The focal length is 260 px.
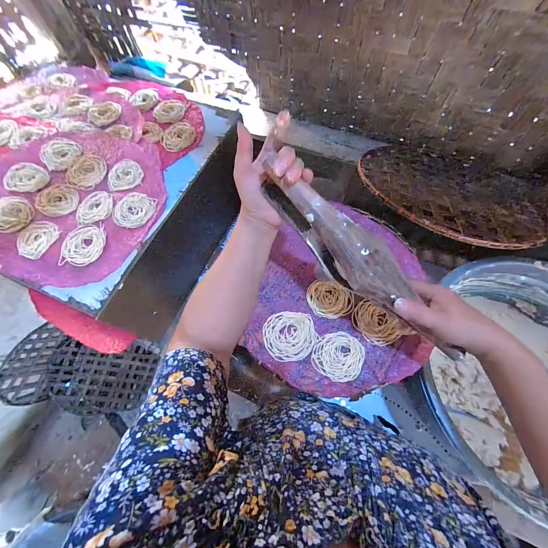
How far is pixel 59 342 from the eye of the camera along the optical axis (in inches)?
45.29

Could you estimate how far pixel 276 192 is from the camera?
0.328 meters

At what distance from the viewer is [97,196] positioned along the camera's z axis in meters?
0.504

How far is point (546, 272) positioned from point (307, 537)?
1.992 feet

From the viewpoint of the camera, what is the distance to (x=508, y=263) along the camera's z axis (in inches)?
19.88

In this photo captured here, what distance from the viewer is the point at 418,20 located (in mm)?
493

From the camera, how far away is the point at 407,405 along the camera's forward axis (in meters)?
0.554

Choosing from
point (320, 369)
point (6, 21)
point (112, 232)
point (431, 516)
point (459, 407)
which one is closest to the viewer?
point (431, 516)

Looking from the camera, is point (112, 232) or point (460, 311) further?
point (112, 232)

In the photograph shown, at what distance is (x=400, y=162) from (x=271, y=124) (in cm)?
38.3

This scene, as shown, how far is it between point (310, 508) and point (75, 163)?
0.675m

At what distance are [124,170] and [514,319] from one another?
35.02 inches

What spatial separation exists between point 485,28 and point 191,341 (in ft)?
2.354

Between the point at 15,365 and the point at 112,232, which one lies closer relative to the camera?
the point at 112,232

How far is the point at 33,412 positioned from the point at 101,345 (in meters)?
0.870

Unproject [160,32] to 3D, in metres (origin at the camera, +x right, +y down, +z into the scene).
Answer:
(-0.403, -0.862, 0.932)

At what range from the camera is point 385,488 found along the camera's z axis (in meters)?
0.241

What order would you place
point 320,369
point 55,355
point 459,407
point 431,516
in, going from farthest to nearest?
point 55,355
point 459,407
point 320,369
point 431,516

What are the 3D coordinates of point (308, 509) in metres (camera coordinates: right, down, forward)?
(0.027, 0.181, 0.201)

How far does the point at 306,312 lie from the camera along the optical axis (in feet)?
1.430

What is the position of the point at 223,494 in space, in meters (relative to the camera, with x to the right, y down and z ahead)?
(-0.036, 0.158, 0.187)

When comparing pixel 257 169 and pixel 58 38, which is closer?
pixel 257 169

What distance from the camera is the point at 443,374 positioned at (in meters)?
0.571
